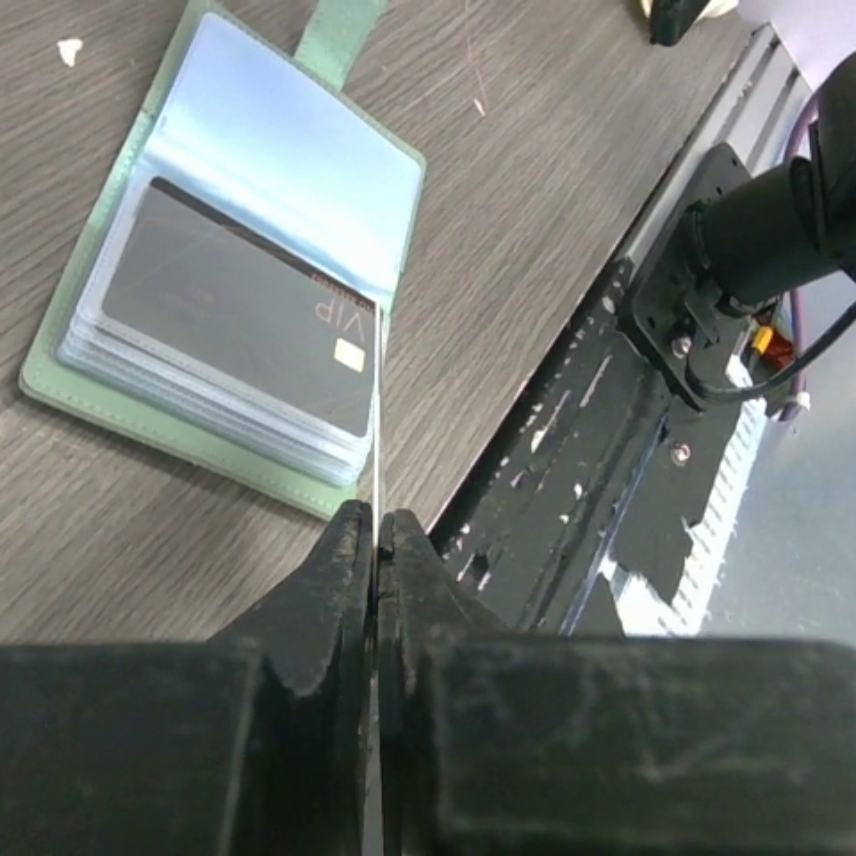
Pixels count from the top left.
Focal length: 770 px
The physical length of the dark card comes to roughly 83 millimeters.
From the lens, the sage-green folding card holder is about 197 millimeters away.
